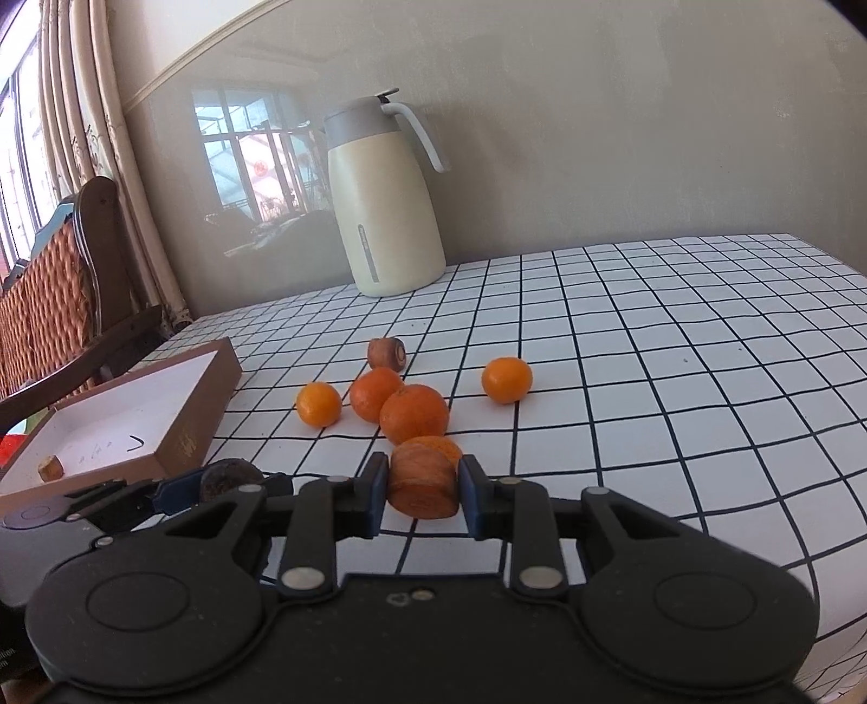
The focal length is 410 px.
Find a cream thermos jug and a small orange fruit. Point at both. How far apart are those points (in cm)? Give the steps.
Cream thermos jug: at (383, 208), depth ≈ 48.0 cm
Small orange fruit: at (507, 377), depth ≈ 25.3 cm
Offset in the image plane ≈ 23.0 cm
Depth offset = 48.0 - 25.3 = 22.7 cm
Straight-line distance = √(offset in the image plane² + depth offset²) = √(23.0² + 22.7²) = 32.3 cm
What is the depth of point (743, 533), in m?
0.12
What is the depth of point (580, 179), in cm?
51.6
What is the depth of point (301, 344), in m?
0.46
